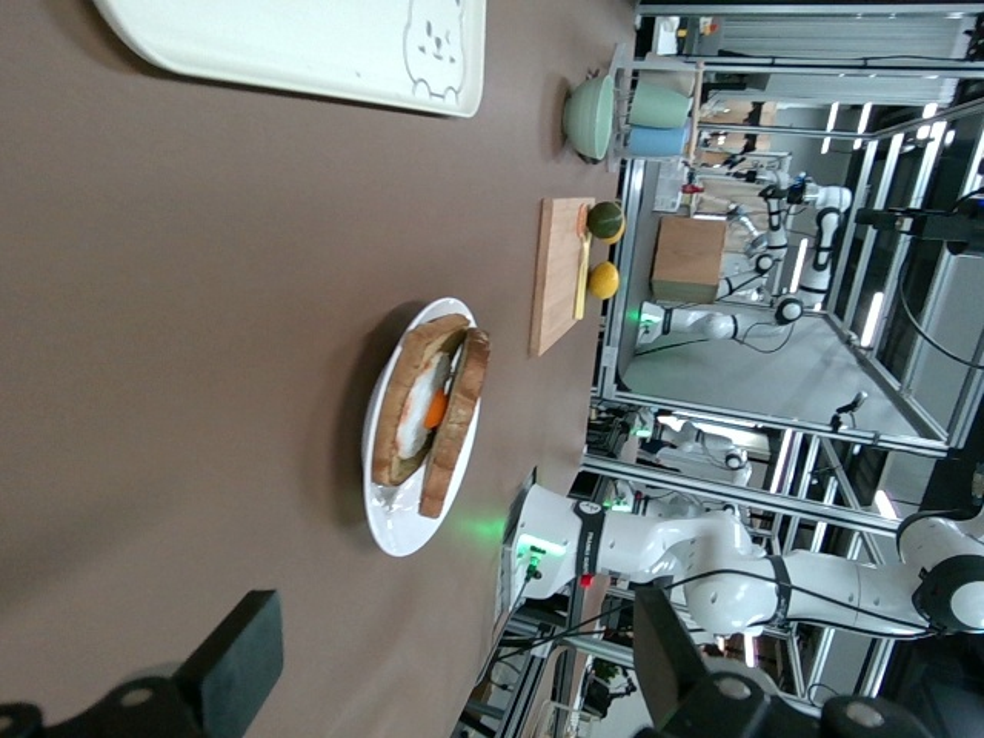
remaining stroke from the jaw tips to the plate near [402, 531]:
0.33 m
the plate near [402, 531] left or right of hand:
Left
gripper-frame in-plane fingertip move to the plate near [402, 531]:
0.07 m to the left / 0.10 m down
